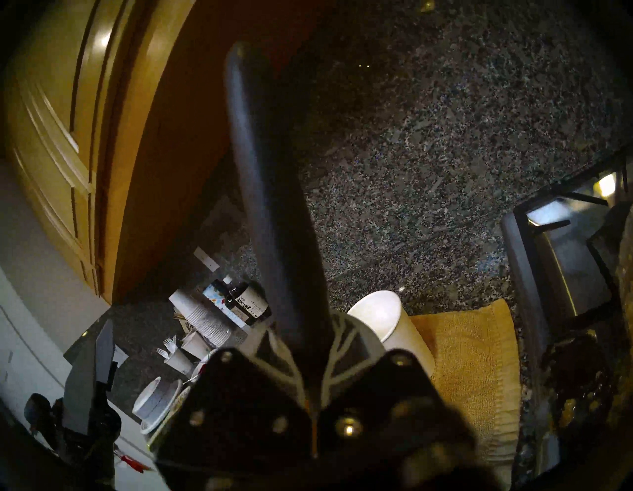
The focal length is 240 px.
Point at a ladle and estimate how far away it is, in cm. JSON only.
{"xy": [270, 192], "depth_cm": 7.6}
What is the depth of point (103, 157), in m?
0.322
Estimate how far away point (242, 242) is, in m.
0.771
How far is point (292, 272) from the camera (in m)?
0.080
